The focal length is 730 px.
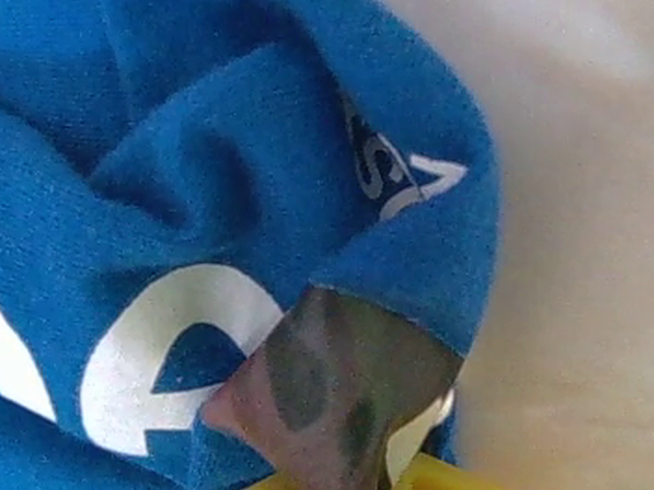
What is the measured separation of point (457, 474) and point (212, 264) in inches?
1.43

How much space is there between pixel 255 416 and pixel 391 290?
0.057 feet

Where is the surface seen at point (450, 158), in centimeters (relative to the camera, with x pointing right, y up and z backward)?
(1.2, 0.8, -6.8)

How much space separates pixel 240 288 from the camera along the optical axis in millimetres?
79

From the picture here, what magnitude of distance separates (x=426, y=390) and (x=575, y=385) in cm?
2.1

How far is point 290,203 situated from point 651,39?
3.8 centimetres

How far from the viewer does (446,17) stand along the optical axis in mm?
74

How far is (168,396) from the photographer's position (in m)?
0.081

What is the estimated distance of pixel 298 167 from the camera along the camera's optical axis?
7.5cm

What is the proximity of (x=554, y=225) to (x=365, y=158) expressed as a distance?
2.1 cm

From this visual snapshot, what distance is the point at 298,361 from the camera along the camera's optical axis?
6.6 cm

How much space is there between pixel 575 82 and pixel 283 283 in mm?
35

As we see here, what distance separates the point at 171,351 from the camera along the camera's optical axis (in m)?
0.080

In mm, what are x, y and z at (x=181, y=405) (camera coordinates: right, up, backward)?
(-16, -17, -81)

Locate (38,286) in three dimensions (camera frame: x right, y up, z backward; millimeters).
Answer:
(-31, -5, -81)

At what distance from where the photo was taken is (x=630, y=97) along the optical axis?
67 millimetres

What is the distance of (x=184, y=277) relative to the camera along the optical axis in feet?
0.259

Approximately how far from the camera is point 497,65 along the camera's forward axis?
7.3cm
